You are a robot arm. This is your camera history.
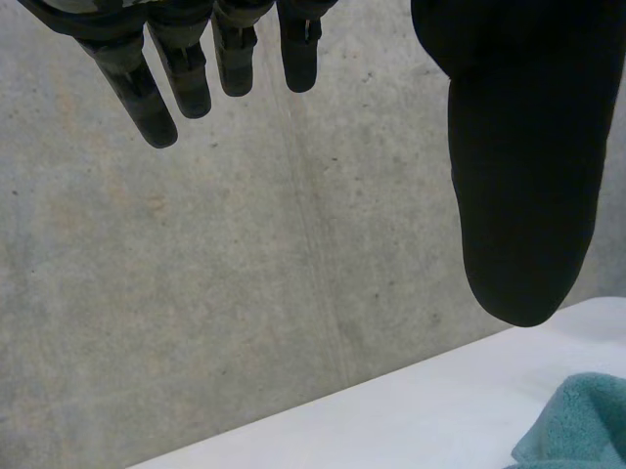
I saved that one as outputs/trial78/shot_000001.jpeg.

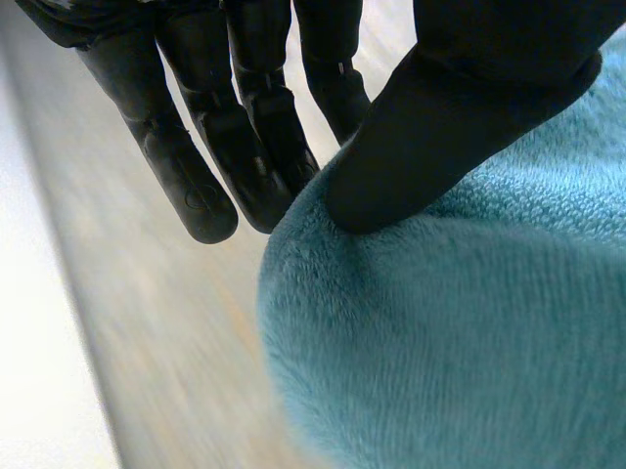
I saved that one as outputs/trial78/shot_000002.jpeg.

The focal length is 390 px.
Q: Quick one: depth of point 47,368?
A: About 502 mm from the camera.
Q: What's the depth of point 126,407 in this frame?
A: Somewhere near 532 mm.
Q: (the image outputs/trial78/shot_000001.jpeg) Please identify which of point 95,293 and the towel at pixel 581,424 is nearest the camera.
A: The towel at pixel 581,424 sits closer.
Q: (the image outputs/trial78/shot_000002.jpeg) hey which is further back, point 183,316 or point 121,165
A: Point 121,165.
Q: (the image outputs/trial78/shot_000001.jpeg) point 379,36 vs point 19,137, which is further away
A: Farther: point 379,36
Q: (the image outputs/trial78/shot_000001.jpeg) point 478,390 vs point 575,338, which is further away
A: My answer is point 575,338.
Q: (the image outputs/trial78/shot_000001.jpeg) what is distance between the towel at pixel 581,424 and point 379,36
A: I'd say 699 mm.
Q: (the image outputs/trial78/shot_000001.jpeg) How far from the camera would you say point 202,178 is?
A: 657 mm.
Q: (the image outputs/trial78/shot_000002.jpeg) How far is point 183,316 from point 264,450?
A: It comes to 218 mm.
